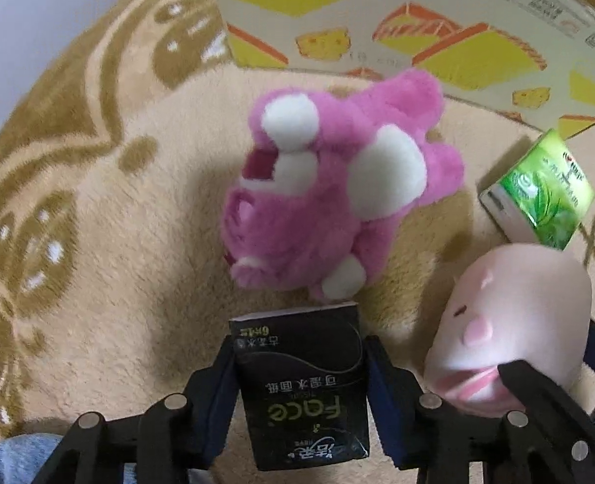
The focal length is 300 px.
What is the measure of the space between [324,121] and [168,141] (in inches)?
3.95

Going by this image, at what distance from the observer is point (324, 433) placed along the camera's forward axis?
0.096 metres

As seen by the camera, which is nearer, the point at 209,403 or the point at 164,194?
the point at 209,403

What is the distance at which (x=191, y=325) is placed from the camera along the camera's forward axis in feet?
0.451

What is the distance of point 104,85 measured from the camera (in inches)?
6.94

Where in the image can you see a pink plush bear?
(336, 190)

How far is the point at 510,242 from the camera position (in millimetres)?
151

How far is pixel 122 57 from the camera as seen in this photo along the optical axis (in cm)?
18.1

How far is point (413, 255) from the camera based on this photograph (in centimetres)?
14.8

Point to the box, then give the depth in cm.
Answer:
(430, 32), 11.5 cm

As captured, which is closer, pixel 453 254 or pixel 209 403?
pixel 209 403

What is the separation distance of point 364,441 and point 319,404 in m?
0.026

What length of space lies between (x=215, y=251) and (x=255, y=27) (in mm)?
119

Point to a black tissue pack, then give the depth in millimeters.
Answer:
(304, 388), 97 millimeters

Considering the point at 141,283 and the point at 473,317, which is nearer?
the point at 473,317

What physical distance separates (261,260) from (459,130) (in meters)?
0.153

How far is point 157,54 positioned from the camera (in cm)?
18.0

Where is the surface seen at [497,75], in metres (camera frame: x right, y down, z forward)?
(0.115, -0.100, 0.129)

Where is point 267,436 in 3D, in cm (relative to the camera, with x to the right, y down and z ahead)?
(-1.1, 7.1, 9.5)

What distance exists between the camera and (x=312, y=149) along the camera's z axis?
4.01 inches
